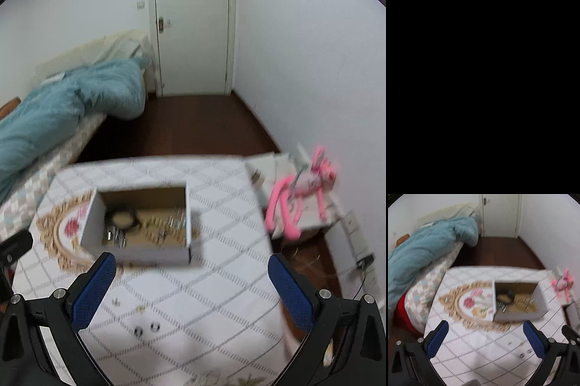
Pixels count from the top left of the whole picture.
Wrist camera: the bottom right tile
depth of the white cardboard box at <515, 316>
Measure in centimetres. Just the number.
24.9
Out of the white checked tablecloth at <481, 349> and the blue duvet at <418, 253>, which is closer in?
white checked tablecloth
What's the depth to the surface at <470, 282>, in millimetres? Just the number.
404
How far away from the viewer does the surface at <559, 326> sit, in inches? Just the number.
9.8
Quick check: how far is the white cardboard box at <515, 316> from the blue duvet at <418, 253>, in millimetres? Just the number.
505
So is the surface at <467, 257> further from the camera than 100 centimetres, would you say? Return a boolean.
true
